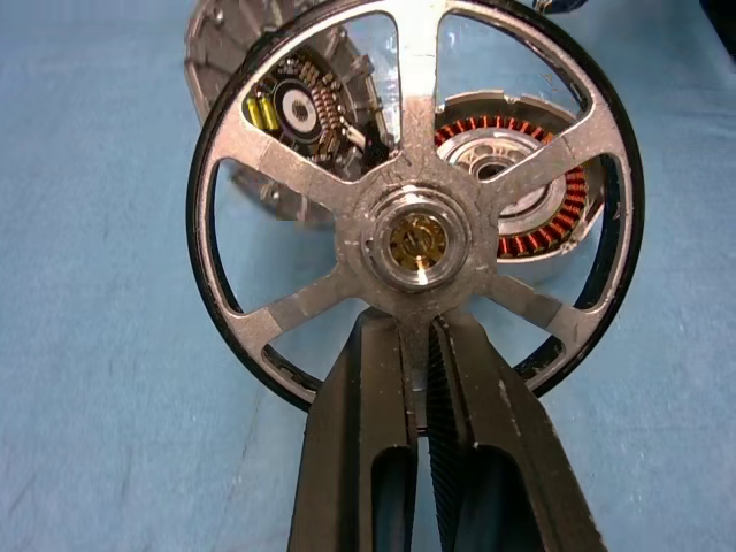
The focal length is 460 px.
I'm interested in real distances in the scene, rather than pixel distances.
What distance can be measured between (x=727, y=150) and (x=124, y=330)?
1.033 ft

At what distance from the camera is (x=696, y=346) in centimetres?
18.5

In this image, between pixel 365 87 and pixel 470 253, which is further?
pixel 365 87

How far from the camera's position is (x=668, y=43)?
0.883ft

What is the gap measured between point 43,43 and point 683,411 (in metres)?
0.444

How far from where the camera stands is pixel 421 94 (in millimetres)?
80

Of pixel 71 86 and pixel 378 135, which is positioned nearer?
pixel 378 135

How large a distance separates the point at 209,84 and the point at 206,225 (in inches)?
2.83

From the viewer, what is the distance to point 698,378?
0.179m

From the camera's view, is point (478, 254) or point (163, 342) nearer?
point (478, 254)

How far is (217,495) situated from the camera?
0.172 meters

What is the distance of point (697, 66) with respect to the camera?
26.0 cm

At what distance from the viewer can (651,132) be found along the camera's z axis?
0.783ft

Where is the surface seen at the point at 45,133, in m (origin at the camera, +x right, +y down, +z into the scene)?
(-0.201, -0.090, 0.274)

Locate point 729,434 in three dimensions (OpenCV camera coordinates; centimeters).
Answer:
(13.8, 5.9, 16.9)

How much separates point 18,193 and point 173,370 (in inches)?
6.16

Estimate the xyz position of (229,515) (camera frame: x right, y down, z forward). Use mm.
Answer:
(-53, 90, 168)

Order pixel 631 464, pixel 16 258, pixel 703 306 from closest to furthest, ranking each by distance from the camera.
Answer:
pixel 631 464 < pixel 703 306 < pixel 16 258

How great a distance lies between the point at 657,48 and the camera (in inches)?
10.54

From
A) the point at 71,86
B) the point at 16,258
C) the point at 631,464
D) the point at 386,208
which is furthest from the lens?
the point at 71,86

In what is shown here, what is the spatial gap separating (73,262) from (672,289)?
11.33 inches

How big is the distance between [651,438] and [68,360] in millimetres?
248

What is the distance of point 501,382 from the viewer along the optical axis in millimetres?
72
